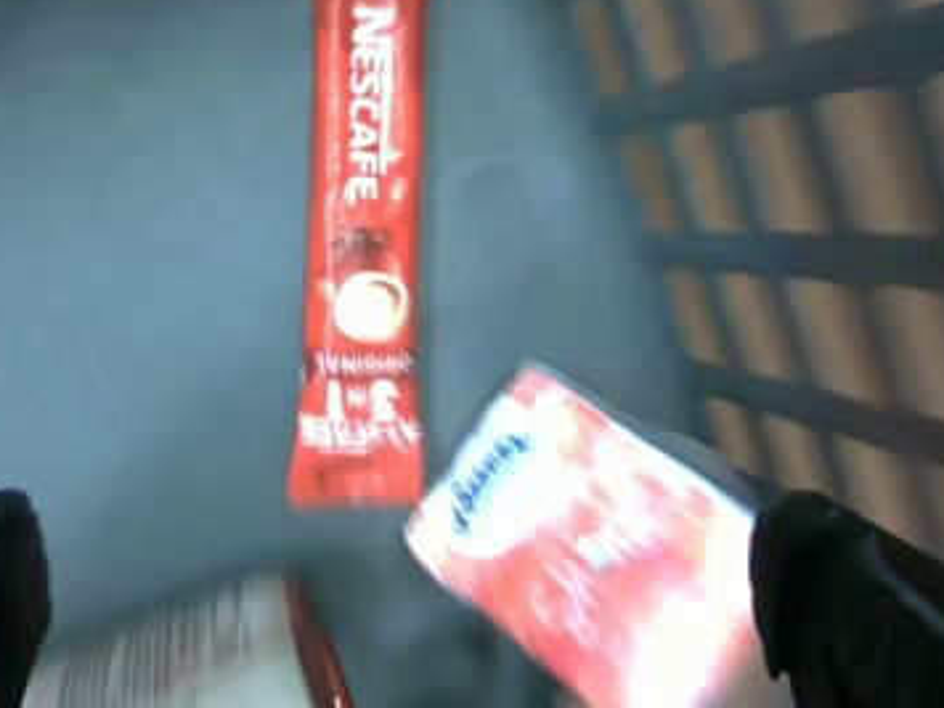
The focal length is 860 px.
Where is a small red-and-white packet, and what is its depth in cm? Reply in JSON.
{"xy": [576, 534], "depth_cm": 19.2}
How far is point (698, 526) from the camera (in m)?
0.184
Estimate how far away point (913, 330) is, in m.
0.147
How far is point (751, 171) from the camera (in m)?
0.171
